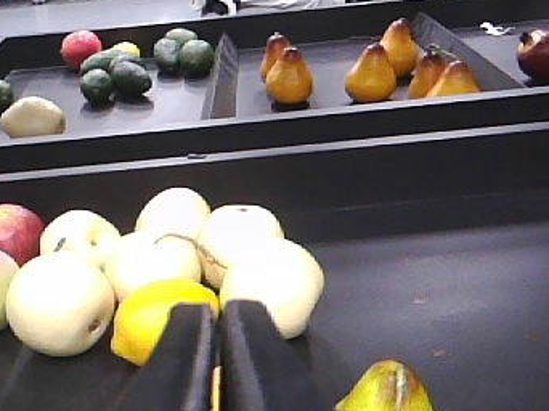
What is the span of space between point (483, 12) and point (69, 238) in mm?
1191

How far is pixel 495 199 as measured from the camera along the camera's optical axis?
0.876m

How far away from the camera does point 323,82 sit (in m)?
1.352

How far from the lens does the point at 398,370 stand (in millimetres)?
462

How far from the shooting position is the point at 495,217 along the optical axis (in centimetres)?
83.9

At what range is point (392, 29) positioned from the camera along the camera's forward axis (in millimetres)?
1313

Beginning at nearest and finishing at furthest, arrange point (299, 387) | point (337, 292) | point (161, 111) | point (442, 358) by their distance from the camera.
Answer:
1. point (299, 387)
2. point (442, 358)
3. point (337, 292)
4. point (161, 111)

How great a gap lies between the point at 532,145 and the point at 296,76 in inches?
17.09

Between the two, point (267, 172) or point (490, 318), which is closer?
point (490, 318)

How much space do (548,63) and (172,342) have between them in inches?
47.98

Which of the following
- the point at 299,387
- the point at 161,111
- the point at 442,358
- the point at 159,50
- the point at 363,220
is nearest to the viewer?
the point at 299,387

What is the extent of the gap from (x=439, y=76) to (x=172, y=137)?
388 mm

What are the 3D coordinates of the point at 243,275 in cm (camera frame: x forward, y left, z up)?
(62.5, 2.5, -5.5)

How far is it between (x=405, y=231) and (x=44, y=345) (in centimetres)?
38.0

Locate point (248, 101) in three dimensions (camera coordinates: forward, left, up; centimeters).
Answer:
(128.6, 4.4, 16.8)

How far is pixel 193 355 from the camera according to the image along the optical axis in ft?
0.323

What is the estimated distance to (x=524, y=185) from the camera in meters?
0.892

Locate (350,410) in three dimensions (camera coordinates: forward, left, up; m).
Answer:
(0.468, -0.043, -0.117)

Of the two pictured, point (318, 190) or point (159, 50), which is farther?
point (159, 50)

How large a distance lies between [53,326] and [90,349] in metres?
0.052

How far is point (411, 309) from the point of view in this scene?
684 millimetres

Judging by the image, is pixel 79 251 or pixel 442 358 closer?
pixel 442 358

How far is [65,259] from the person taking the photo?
0.644m
